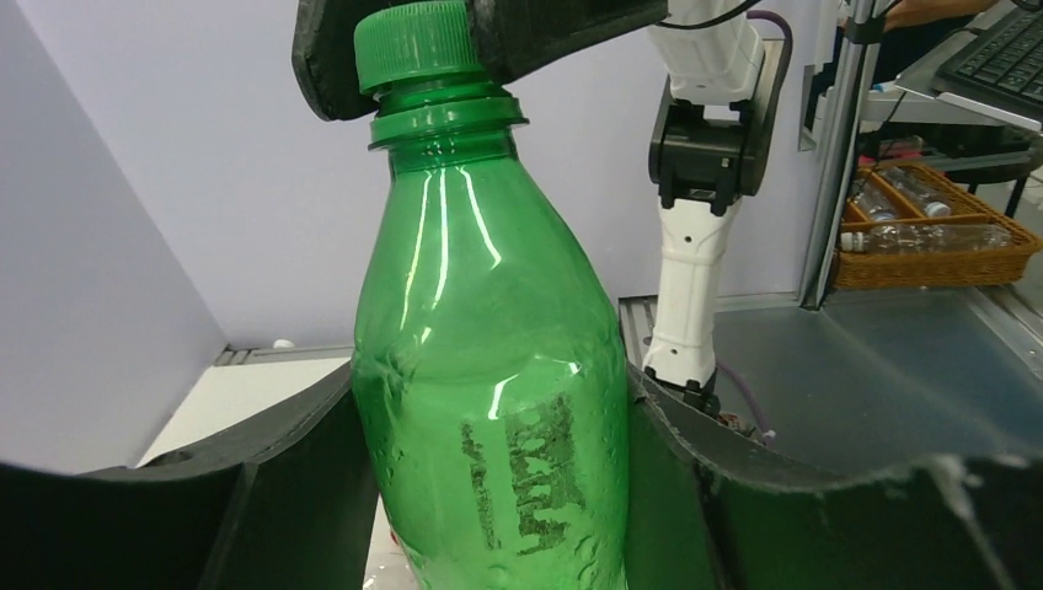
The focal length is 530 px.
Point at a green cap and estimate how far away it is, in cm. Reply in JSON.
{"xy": [415, 43], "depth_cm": 8.8}
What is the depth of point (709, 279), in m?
0.496
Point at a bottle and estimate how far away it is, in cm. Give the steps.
Pixel: (490, 365)
Opposite edges: (360, 295), (605, 295)
Size in pixels = 605 − 360 = 245 px
Real size ≈ 4.7 cm
Distance = focal length × real size ÷ size in pixels = 530 × 4.7 ÷ 245 = 10.2 cm
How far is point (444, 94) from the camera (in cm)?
9.1
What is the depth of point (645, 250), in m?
0.847
